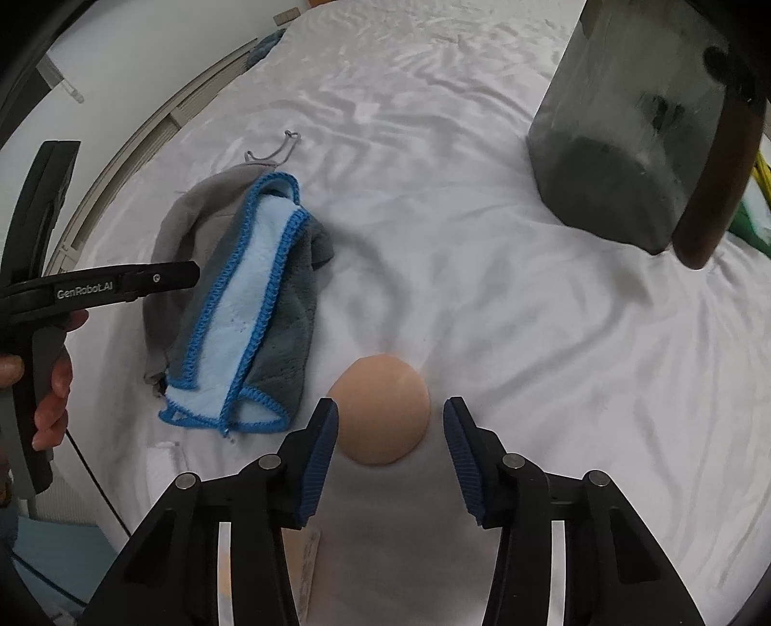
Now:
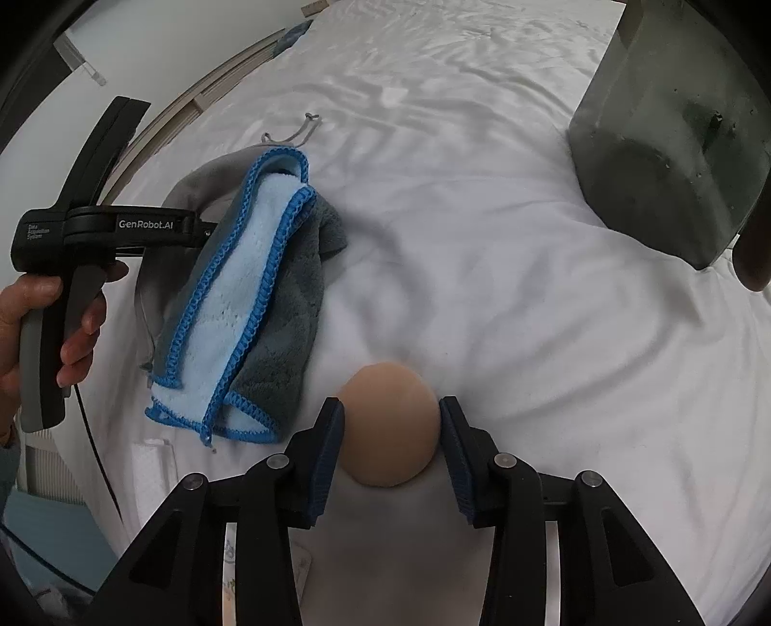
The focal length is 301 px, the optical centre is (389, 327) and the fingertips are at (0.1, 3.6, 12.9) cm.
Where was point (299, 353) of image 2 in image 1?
[301, 351]
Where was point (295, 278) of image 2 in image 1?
[294, 287]
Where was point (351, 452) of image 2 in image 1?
[350, 436]
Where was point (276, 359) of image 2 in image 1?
[283, 357]
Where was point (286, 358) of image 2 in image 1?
[292, 355]
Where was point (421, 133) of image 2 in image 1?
[393, 149]
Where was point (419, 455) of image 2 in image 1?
[412, 433]
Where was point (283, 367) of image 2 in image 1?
[289, 363]
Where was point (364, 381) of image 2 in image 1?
[359, 371]
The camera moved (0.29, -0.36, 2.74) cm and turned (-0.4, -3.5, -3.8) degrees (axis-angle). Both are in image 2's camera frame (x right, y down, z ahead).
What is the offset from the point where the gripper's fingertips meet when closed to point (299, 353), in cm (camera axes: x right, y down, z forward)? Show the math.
Match in image 1: (301, 351)
Lens distortion: small
Without the rotation = (301, 351) rotated by (0.4, 3.5, 3.8) degrees = (319, 343)
Disparity in x = 319 - 299 = 20 px
Pixels from centre = 319 - 389 = -70 px
Depth = (focal length * move right - pixels from centre * move ahead) / disparity = (301 * 0.29 - (-70) * 2.74) / 20 = (87.29 - (-191.8)) / 20 = 279.09 / 20 = 14.0 cm
Right of the camera = (x - centre x) * depth / focal length = (299 - 389) * 14.0 / 301 = -4.2 cm
Down from the camera = (y - centre y) * depth / focal length = (353 - 327) * 14.0 / 301 = 1.2 cm
From the fingertips = (right, down, depth) - fingertips = (-4.2, 1.2, 14.0) - (0.1, 3.6, 12.9) = (-4.3, -2.4, 1.1) cm
Would the fingertips close on that exact spot? no
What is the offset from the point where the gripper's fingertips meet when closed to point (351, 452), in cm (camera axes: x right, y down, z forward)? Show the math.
Match in image 1: (350, 436)
Lens distortion: too large to triangulate
Depth ≈ 11.6 cm
Right of the camera ≈ -1.6 cm
Down from the camera ≈ 5.2 cm
From the fingertips = (right, down, depth) - fingertips = (-1.6, 5.2, 11.6) - (0.1, 3.6, 12.9) = (-1.7, 1.6, -1.3) cm
Would the fingertips close on that exact spot? maybe
